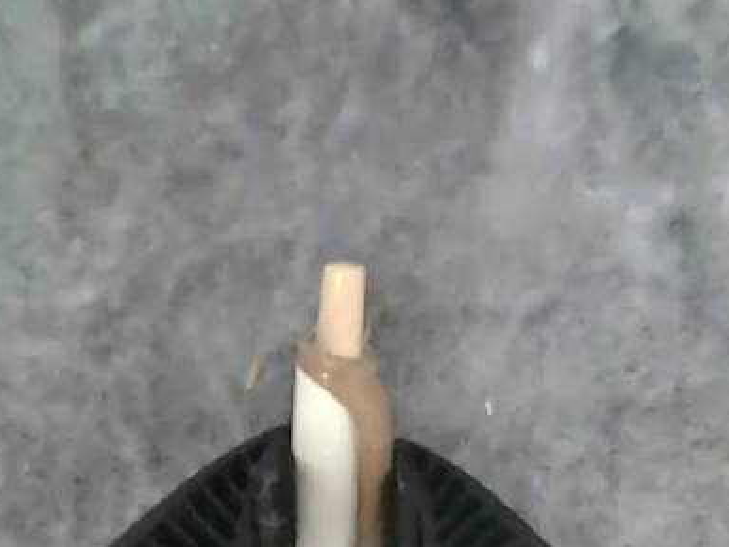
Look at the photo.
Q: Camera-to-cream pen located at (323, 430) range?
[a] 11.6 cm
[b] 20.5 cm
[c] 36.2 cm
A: [a]
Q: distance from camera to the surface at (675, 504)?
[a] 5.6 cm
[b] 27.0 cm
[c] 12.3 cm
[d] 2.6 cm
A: [c]
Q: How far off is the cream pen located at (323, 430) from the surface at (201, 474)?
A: 1.9 cm
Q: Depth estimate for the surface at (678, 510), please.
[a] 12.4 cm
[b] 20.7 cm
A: [a]
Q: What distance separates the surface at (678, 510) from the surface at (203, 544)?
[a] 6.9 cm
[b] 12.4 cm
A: [a]
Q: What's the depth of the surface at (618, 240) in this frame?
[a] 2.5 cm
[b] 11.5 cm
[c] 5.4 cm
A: [b]
